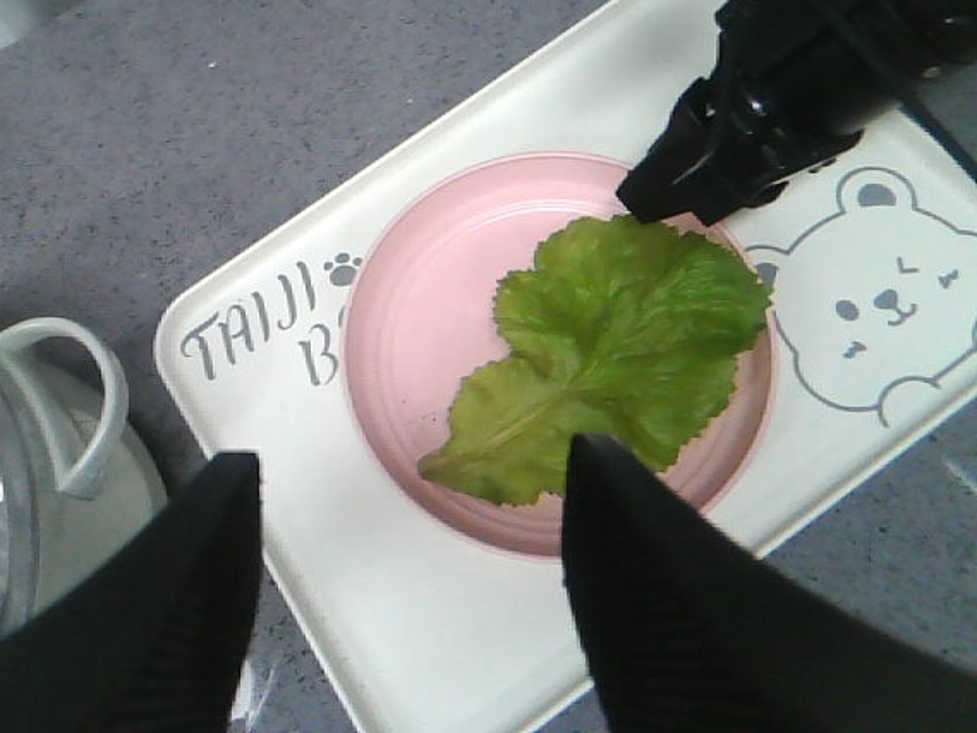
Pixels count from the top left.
### Should the gripper go up or down in the onboard camera view so it's aimed squarely at the tray at column 440, row 630?
A) up B) down
B)

### What's the approach distance from the fingertips to the tray at column 440, row 630?
A) 0.188m B) 0.269m C) 0.384m
A)

### In order to align with the tray at column 440, row 630, should the arm translate left or right?
A) right B) left
A)

